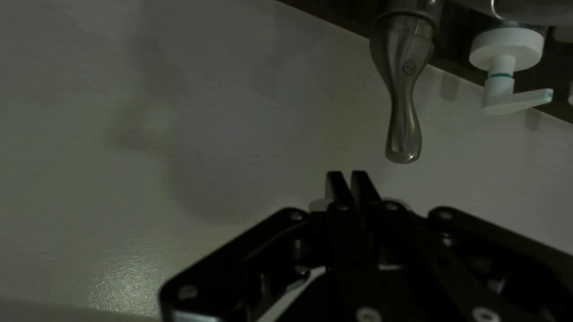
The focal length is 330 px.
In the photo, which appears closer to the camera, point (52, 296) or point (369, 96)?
point (52, 296)

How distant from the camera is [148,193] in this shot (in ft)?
1.042

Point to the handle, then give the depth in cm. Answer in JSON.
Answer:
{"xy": [403, 98], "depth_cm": 23.7}

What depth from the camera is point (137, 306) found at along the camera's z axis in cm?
31.5

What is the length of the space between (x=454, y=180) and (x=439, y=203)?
0.119 feet

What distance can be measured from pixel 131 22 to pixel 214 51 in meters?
0.078

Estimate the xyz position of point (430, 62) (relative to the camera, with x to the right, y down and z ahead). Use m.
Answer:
(0.166, -0.117, 0.385)

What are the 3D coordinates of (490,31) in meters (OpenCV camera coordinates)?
(0.185, -0.121, 0.302)

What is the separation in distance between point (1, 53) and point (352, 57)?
0.325 metres

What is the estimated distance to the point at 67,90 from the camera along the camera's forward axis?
292mm

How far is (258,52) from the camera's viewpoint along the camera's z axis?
0.337 m

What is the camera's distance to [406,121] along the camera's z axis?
228 mm

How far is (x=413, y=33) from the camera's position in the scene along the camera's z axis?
24.3 centimetres

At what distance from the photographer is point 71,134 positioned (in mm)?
294

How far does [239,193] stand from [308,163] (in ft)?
0.271

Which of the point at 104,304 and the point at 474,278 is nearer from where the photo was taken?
the point at 474,278

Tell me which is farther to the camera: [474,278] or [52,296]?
[52,296]

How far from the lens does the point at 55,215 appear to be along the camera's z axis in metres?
0.292
